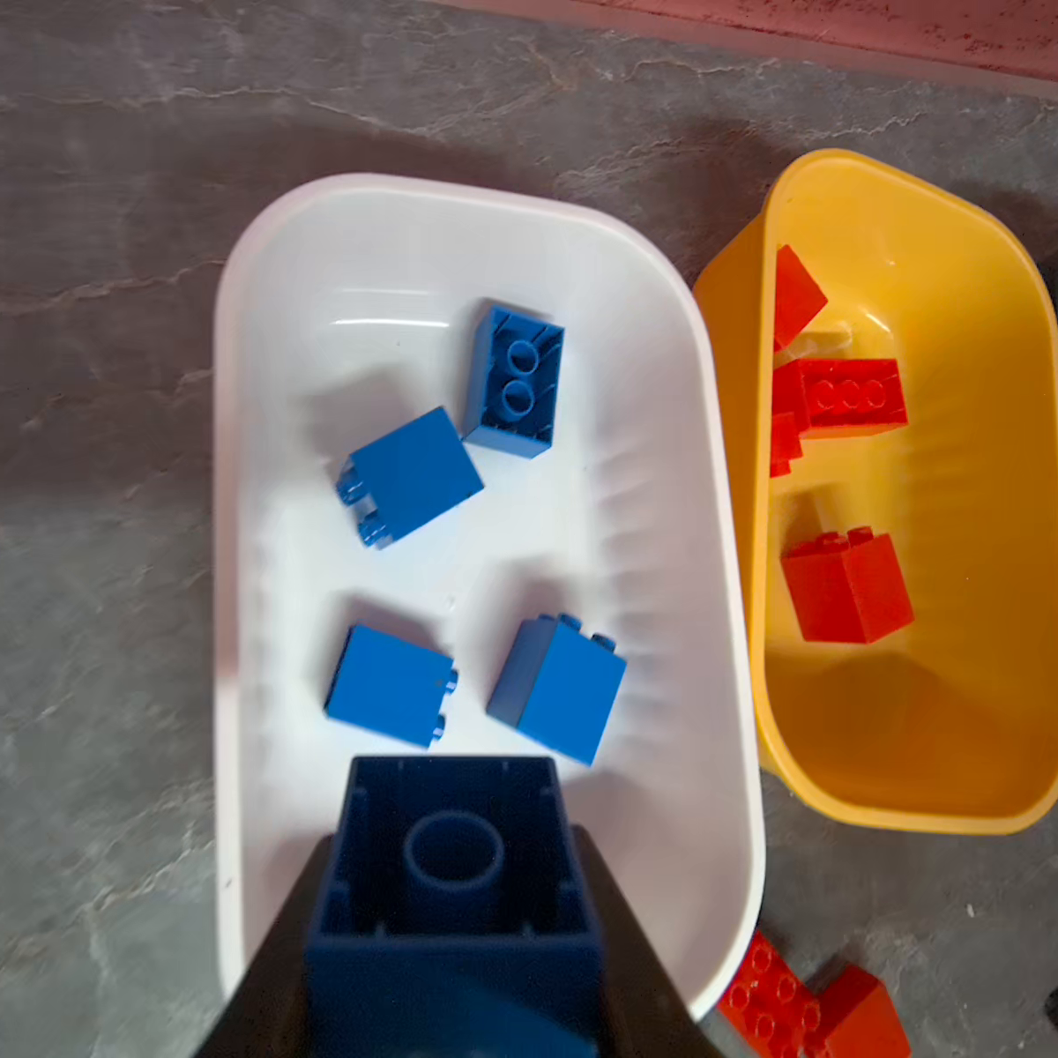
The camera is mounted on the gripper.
Ranking the yellow tub at [917, 733] and the blue brick at [558, 685] by distance from the camera, which comes out farther?
A) the yellow tub B) the blue brick
A
Is the width of the blue brick at [558, 685] above 4 in?
A) Yes B) No
B
Between the blue brick at [558, 685] and the yellow tub at [917, 733], what's the distance?
A) 8 in B) 5 in C) 11 in
A
Range to the white tub at [364, 273]?
A) 8 in B) 6 in C) 4 in
A
